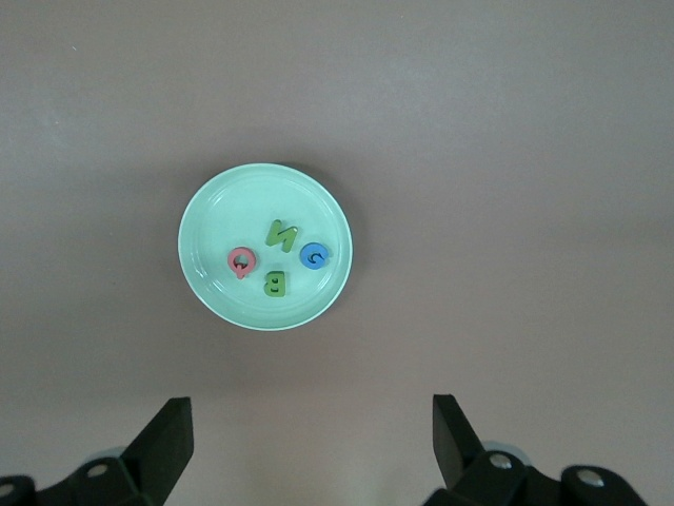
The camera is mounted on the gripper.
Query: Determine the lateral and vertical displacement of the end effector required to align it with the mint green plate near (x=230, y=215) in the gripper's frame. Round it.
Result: You'd move 4 in left and 3 in up.
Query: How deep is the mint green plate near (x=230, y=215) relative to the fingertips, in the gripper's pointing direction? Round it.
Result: Something like 13 in.
